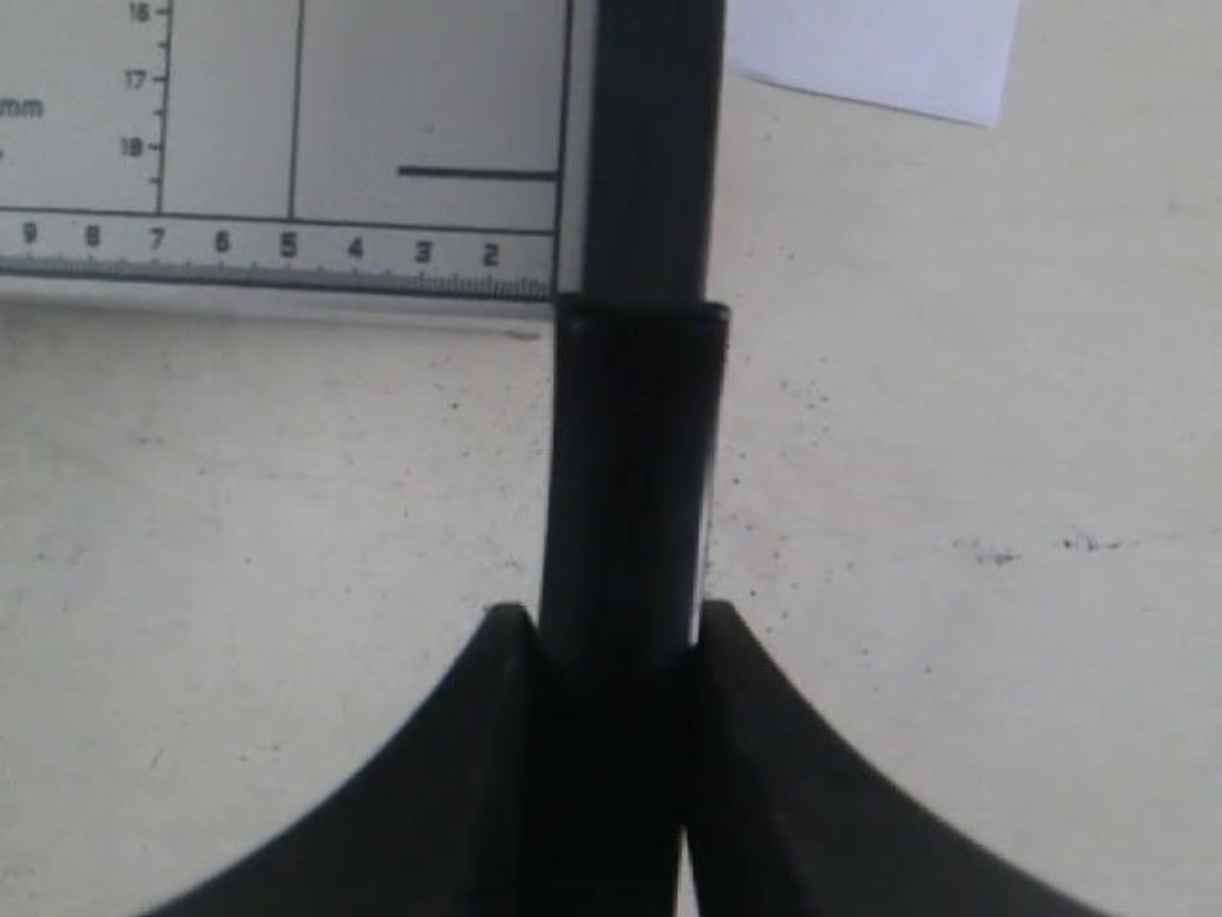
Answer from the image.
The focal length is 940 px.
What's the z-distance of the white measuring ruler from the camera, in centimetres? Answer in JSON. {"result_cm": 13.3}
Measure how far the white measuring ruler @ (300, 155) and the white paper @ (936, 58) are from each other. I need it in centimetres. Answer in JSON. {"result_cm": 10.4}
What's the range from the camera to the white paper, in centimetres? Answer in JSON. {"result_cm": 15.9}
